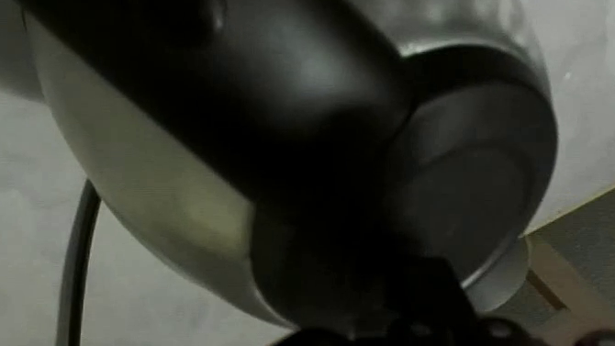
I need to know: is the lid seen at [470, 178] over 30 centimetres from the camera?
No
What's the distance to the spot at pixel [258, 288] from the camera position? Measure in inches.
6.4 inches
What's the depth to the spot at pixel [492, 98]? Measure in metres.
0.140 metres
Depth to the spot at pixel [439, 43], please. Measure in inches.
5.5 inches
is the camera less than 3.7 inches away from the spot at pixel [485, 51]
No
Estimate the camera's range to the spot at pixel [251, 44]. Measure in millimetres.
116 millimetres
